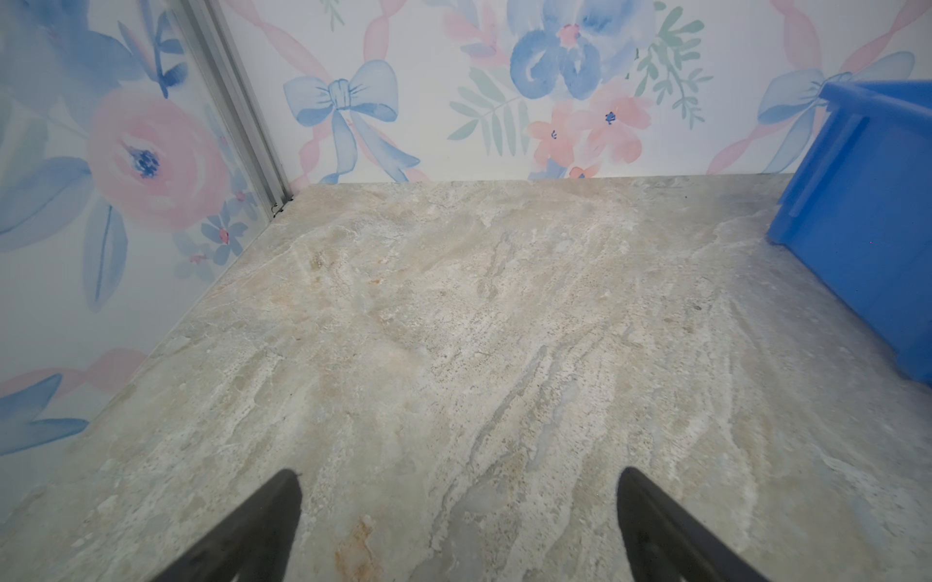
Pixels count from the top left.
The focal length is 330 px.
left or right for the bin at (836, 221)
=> right
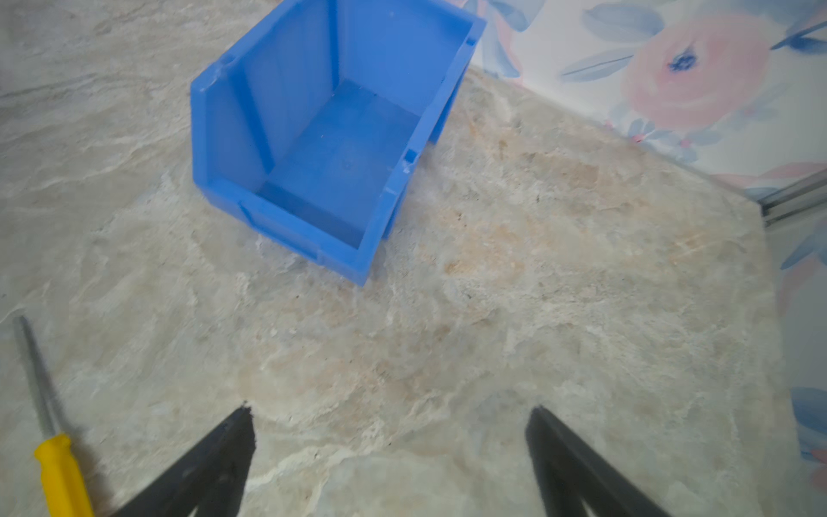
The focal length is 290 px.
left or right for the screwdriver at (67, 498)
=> left
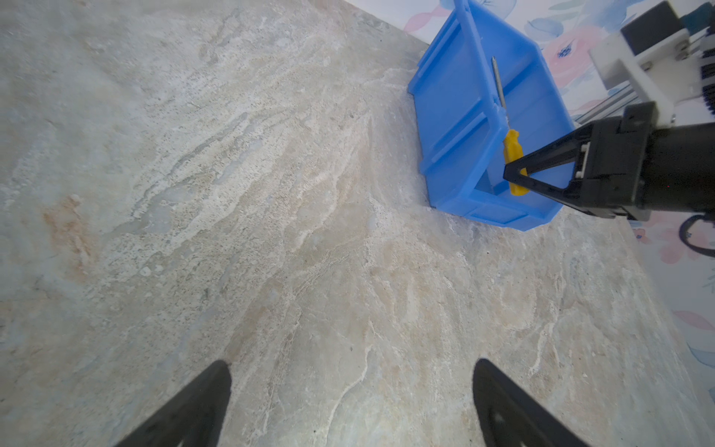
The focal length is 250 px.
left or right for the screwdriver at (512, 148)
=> right
